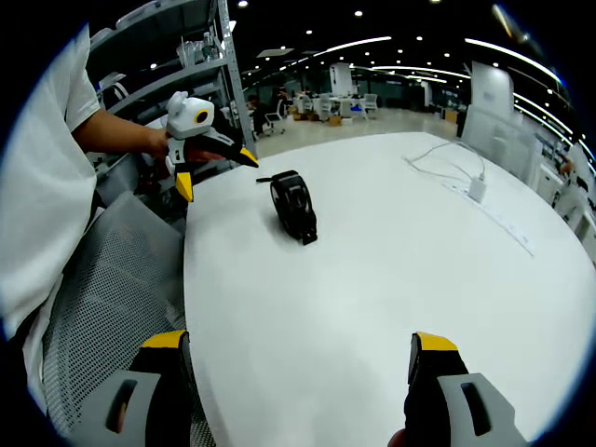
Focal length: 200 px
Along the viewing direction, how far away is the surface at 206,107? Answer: The camera sees the surface at 206,107 at a depth of 25 centimetres.
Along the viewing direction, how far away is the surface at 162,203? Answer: The camera sees the surface at 162,203 at a depth of 108 centimetres.
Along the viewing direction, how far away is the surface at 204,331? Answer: The camera sees the surface at 204,331 at a depth of 20 centimetres.
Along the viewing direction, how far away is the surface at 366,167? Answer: The camera sees the surface at 366,167 at a depth of 46 centimetres.
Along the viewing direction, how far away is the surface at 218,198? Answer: The camera sees the surface at 218,198 at a depth of 44 centimetres.
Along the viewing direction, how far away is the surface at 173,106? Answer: The camera sees the surface at 173,106 at a depth of 21 centimetres.
